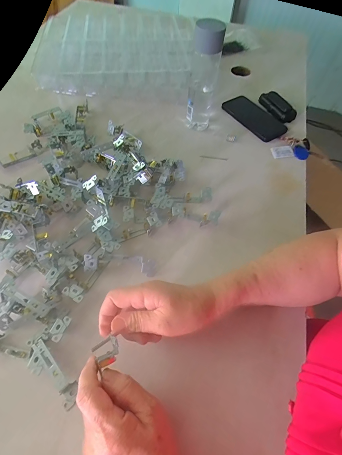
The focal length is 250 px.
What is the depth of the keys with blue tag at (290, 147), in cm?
56.2
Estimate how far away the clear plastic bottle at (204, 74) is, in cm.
50.7
